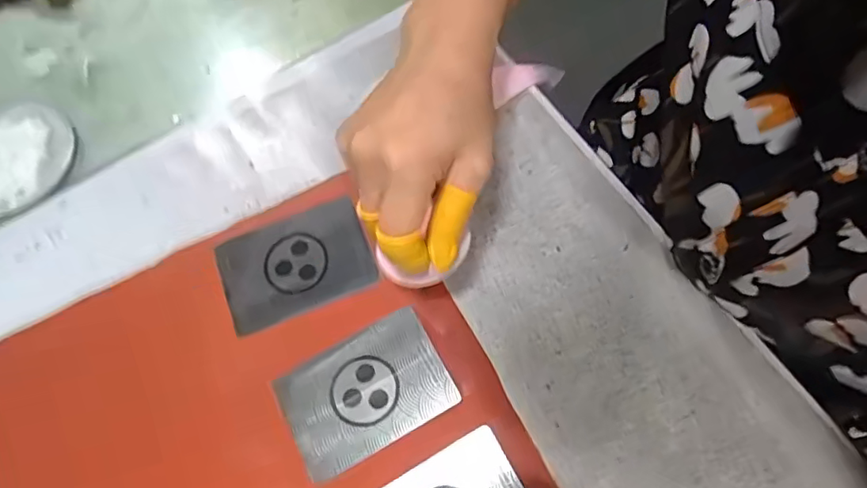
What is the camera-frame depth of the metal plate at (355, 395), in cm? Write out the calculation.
Edge pixels: (292, 437), (438, 354)
True size across the view ≈ 9.1 cm
Size in pixels = sqrt((438 - 292)^2 + (437 - 354)^2) = 168 px
Focal length ≈ 560 px
Depth = focal length * true size / size in pixels = 560 * 9.1 / 168 = 30.3 cm
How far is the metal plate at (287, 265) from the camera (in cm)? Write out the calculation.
Edge pixels: (224, 291), (364, 236)
True size across the view ≈ 8.9 cm
Size in pixels = sqrt((364 - 224)^2 + (291 - 236)^2) = 150 px
Depth = focal length * true size / size in pixels = 560 * 8.9 / 150 = 33.2 cm
